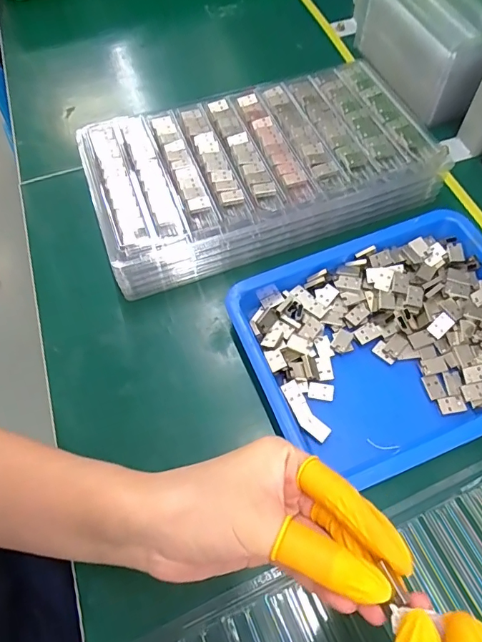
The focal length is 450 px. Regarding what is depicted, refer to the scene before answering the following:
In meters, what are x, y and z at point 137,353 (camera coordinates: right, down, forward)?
(-0.083, 0.026, 0.360)

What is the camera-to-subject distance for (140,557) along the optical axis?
22.1 centimetres

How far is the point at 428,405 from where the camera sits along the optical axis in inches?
12.66

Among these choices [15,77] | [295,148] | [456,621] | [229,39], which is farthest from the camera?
[229,39]

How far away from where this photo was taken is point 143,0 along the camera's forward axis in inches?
26.49

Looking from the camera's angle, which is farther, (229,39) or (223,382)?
(229,39)

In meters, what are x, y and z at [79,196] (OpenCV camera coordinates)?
(-0.158, -0.121, 0.436)

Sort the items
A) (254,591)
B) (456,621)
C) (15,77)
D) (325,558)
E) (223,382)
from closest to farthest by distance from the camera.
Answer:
(456,621) → (325,558) → (254,591) → (223,382) → (15,77)

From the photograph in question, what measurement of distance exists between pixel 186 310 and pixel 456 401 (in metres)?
0.220

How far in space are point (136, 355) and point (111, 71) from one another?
39.4 centimetres

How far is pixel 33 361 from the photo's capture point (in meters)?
1.432

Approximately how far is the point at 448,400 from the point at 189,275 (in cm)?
22.2

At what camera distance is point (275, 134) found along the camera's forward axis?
0.404 metres

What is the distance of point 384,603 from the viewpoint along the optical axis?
183 mm

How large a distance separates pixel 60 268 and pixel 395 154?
12.31 inches

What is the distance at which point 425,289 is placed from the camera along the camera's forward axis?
0.346 m

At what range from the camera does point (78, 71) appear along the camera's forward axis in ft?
1.875

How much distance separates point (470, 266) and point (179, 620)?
329mm

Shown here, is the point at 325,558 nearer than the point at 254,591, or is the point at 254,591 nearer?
the point at 325,558

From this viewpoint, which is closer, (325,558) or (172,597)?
(325,558)

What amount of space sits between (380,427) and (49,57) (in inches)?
23.64

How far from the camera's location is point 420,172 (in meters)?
0.385

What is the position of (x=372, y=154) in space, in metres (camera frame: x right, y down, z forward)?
(0.115, -0.146, 0.390)
